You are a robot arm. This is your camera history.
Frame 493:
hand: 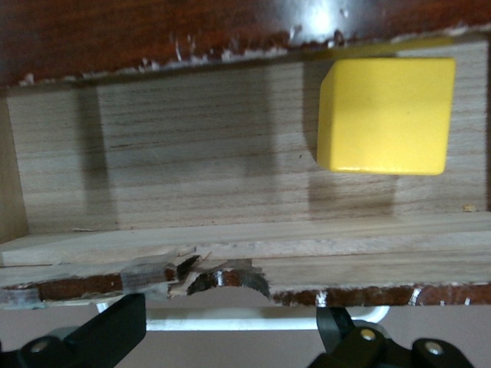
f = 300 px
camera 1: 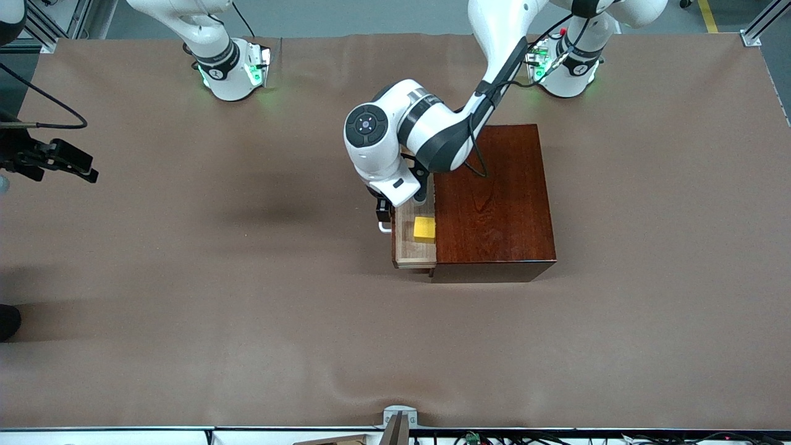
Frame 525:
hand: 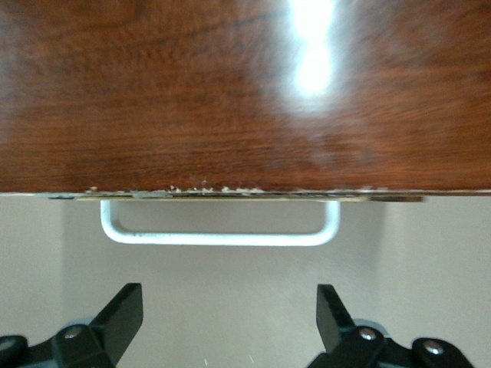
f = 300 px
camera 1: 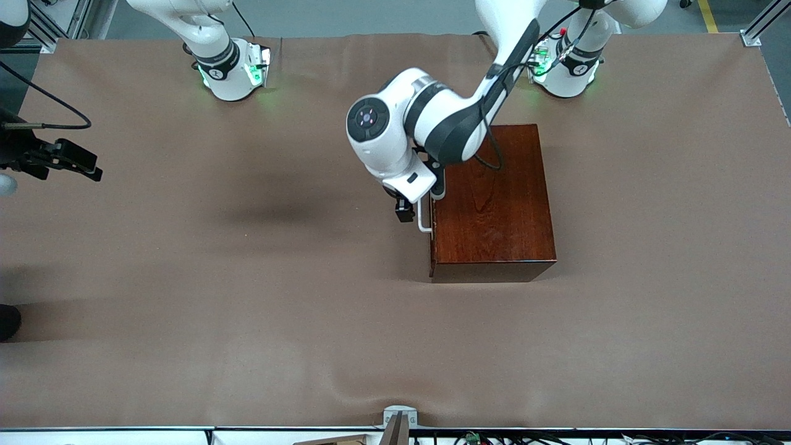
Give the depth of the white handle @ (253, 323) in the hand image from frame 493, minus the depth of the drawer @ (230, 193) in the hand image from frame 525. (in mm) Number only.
30

